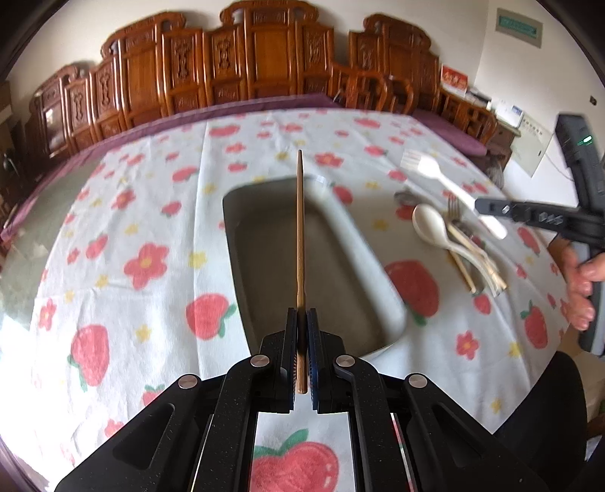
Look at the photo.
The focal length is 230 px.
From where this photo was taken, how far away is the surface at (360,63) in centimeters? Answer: 97.4 centimeters, roughly.
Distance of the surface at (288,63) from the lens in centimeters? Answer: Estimated at 91.4 centimeters.
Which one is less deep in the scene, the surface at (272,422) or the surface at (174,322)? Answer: It's the surface at (272,422).
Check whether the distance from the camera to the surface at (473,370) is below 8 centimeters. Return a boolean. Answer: false
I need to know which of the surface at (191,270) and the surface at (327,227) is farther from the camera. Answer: The surface at (327,227) is more distant.
